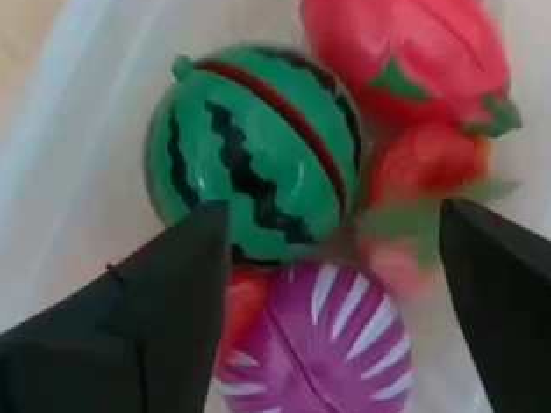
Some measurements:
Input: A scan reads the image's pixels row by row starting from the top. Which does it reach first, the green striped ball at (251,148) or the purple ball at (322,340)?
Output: the green striped ball
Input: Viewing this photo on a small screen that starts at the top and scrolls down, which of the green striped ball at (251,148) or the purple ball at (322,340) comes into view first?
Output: the green striped ball
